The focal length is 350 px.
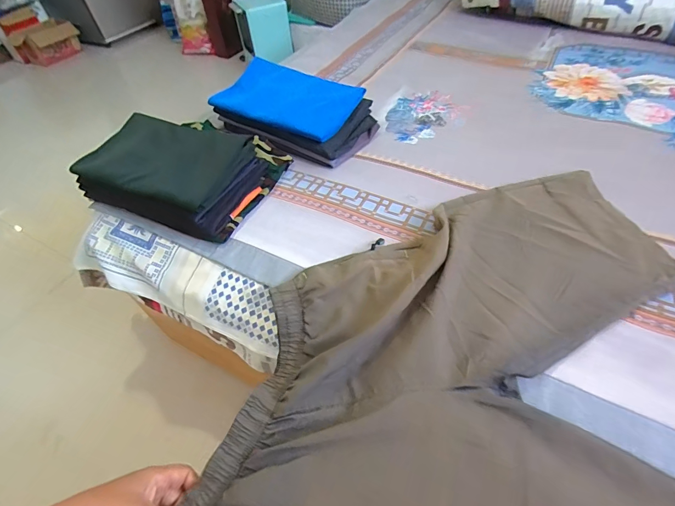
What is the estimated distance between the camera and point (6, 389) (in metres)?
1.067

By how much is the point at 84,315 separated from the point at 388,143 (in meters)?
1.129

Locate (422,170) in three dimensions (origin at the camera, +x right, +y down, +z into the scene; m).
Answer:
(0.157, -0.152, 0.657)

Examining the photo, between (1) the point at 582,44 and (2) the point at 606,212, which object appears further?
(1) the point at 582,44

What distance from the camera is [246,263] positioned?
54.6 cm

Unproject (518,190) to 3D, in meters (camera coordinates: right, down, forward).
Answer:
(0.308, -0.106, 0.602)

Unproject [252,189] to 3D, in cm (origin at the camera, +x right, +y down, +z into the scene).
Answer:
(-14.7, -11.1, 61.7)

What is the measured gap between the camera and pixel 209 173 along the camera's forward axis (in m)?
0.570

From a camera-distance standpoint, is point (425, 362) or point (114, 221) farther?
point (114, 221)

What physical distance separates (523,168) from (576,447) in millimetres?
522

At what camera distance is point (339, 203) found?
0.611 meters

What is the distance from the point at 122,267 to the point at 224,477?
1.290 feet

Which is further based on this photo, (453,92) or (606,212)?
(453,92)

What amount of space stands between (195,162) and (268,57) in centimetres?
157.3

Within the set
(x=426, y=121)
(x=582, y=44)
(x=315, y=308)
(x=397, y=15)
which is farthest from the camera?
(x=397, y=15)

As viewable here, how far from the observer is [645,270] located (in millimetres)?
484

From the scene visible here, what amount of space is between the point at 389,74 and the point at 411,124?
21.4 cm

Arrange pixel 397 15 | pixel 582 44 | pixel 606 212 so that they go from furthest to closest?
1. pixel 397 15
2. pixel 582 44
3. pixel 606 212

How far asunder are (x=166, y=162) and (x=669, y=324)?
753 mm

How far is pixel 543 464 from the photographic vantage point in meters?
0.350

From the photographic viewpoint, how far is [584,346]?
42.5 cm

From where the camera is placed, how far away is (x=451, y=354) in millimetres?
430

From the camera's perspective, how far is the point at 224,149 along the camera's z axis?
586 millimetres
